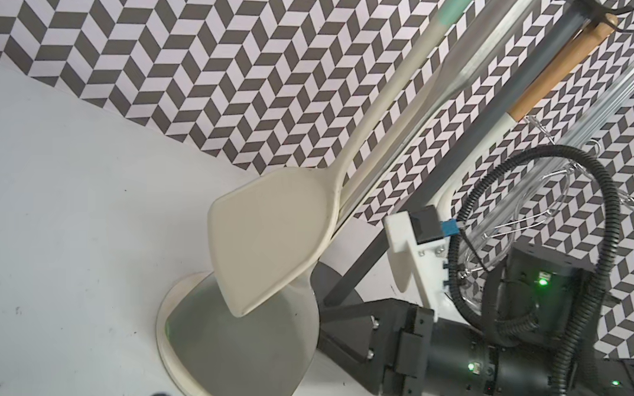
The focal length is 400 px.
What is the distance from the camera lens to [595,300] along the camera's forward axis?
27.1cm

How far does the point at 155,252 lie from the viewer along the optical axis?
0.391m

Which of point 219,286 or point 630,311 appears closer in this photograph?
point 219,286

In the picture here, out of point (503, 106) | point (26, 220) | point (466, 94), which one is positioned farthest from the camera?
point (466, 94)

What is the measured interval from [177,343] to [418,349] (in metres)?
0.179

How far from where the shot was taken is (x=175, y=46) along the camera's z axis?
0.479m

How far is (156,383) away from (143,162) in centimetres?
25.1

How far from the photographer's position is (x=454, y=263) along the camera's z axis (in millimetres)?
335

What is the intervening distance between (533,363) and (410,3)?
0.442 metres

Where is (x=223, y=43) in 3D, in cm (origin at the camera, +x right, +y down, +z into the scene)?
(-11.2, -17.9, 49.3)

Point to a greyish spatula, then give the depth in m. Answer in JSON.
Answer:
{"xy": [236, 349], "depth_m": 0.300}

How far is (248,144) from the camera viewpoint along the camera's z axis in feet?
1.945

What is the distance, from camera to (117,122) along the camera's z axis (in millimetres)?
498

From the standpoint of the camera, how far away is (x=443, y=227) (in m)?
0.338

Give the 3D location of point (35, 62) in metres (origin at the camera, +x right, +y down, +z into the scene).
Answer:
(-0.300, -0.137, 0.450)

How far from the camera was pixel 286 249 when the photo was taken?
0.854 feet

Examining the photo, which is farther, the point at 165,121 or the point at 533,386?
the point at 165,121

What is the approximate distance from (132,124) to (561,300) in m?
0.493
